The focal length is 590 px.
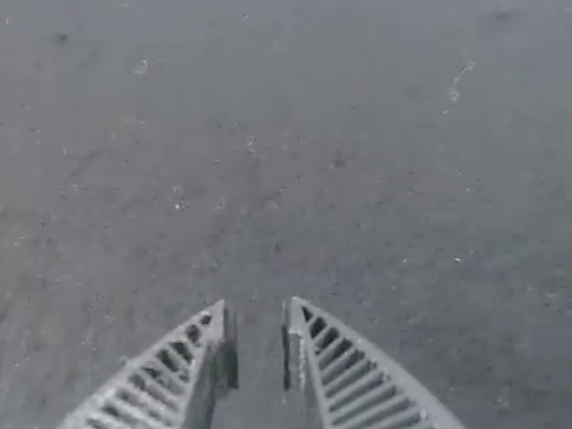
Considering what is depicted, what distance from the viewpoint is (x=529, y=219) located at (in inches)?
9.73

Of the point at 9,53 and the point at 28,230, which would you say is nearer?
the point at 28,230

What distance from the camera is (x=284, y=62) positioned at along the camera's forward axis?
0.328 m

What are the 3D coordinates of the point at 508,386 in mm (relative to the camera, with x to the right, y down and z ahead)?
(78, 60, 206)

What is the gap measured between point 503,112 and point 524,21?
0.071m

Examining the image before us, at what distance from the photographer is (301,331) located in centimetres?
12.4

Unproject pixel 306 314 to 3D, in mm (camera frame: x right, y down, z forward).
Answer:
(5, 22, 132)

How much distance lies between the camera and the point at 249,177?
0.278 meters

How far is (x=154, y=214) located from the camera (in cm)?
27.0

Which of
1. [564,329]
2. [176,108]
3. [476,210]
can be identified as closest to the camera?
[564,329]

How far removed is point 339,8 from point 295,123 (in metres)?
0.097

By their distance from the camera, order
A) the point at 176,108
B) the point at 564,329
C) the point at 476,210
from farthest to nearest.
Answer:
1. the point at 176,108
2. the point at 476,210
3. the point at 564,329

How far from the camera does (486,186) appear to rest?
260mm

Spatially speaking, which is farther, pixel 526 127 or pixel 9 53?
pixel 9 53

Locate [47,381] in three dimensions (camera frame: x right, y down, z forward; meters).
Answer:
(-0.091, 0.064, 0.225)

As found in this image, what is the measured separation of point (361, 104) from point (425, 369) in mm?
142

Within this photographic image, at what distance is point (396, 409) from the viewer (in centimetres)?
10.0

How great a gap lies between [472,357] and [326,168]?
10.8 cm

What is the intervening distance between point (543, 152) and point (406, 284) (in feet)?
0.307

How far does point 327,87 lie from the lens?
31.1 cm

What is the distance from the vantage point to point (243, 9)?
0.362 metres

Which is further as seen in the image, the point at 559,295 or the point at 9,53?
the point at 9,53

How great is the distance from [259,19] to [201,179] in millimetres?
125
